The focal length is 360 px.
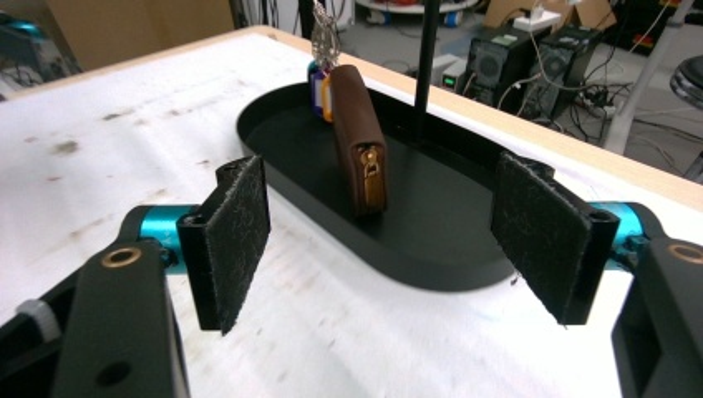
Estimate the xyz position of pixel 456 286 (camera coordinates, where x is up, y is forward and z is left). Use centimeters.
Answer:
(-5.5, 22.7, -6.7)

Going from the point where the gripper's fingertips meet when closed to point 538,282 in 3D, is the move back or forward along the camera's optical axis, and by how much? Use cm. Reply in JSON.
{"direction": "back", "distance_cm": 2.4}

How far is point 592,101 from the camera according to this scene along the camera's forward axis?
1654 millimetres

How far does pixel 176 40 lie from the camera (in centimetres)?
170.1

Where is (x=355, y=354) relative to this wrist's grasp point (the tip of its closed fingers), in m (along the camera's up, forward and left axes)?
(-0.082, 0.093, 0.006)

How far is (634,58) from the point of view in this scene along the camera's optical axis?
205.1cm

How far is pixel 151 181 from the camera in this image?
326 mm

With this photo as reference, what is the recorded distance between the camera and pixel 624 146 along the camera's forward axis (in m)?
1.336

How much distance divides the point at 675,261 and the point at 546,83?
1668mm

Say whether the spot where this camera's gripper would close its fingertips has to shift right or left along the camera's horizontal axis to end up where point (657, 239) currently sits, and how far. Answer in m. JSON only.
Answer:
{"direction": "right", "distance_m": 0.050}

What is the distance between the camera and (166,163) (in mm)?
346

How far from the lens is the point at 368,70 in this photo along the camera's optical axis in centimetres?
53.1

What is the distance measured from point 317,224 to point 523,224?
199 mm

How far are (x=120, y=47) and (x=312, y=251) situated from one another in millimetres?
1812

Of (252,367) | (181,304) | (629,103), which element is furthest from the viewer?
(629,103)

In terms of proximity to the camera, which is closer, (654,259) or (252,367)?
(654,259)

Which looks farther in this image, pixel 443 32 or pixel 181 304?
pixel 443 32

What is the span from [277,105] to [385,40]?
2308mm

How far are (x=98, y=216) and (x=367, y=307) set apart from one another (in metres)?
0.233

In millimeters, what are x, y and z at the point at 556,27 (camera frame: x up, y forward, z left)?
(751, 1571, -900)

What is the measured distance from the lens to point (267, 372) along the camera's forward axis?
19.9 centimetres

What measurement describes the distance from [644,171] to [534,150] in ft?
0.318

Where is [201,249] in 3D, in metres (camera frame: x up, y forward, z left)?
(-0.010, 0.072, 0.030)

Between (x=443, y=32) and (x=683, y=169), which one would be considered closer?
(x=683, y=169)

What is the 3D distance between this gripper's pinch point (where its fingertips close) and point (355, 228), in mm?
127

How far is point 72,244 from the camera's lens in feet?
0.890

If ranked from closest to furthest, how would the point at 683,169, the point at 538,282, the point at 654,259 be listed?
the point at 654,259, the point at 538,282, the point at 683,169
